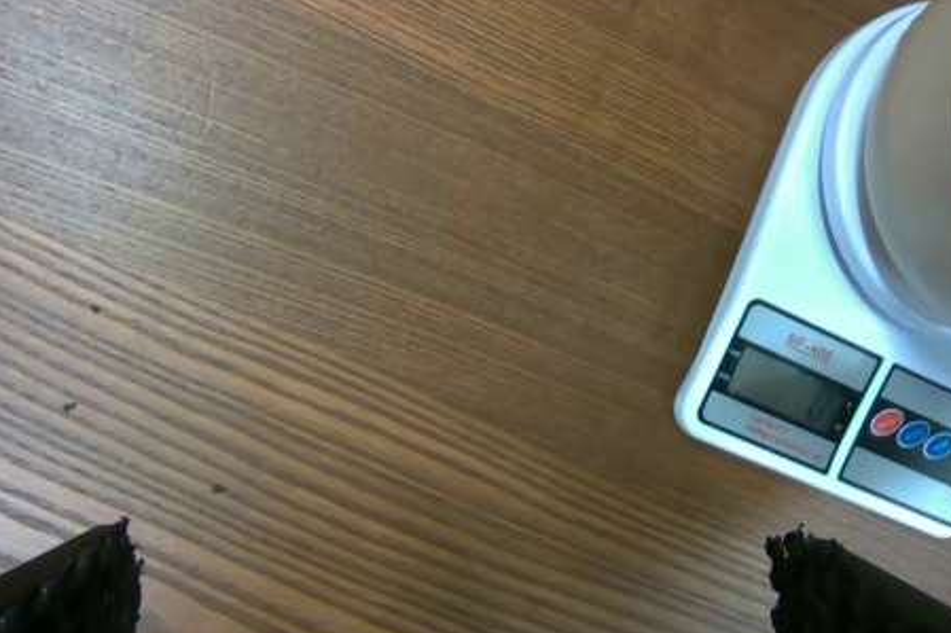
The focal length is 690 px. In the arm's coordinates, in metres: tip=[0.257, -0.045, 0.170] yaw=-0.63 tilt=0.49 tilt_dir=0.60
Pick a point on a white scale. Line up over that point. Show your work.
White scale: pixel (867, 401)
Where the gripper would land: (391, 411)
Gap right in the image: about 0.201 m
Gap up in the image: about 0.004 m
Image right, in the arm's axes = (cos(yaw), sin(yaw)) = (cos(-0.63), sin(-0.63)) = (0.808, -0.589)
Image up, in the arm's axes = (-sin(yaw), cos(yaw)) = (0.589, 0.808)
Move = gap right * image right + gap up * image up = 0.201 * (0.808, -0.589) + 0.004 * (0.589, 0.808) = (0.165, -0.115) m
Target = tip + move = (0.257, -0.045) + (0.165, -0.115) = (0.422, -0.160) m
Length of the move = sqrt(0.165^2 + (-0.115)^2) = 0.201 m
Lined up to begin with (within 0.02 m)? 0.201 >= 0.02, so no
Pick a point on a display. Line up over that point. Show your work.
Display: pixel (774, 386)
Where the gripper would land: (391, 411)
Gap right in the image: about 0.157 m
Gap up in the image: about 0.010 m
Image right, in the arm's axes = (cos(yaw), sin(yaw)) = (cos(-0.63), sin(-0.63)) = (0.808, -0.589)
Image up, in the arm's axes = (-sin(yaw), cos(yaw)) = (0.589, 0.808)
Move = gap right * image right + gap up * image up = 0.157 * (0.808, -0.589) + 0.010 * (0.589, 0.808) = (0.133, -0.084) m
Target = tip + move = (0.257, -0.045) + (0.133, -0.084) = (0.390, -0.129) m
Length of the move = sqrt(0.133^2 + (-0.084)^2) = 0.157 m
Lined up to begin with (within 0.02 m)? 0.157 >= 0.02, so no
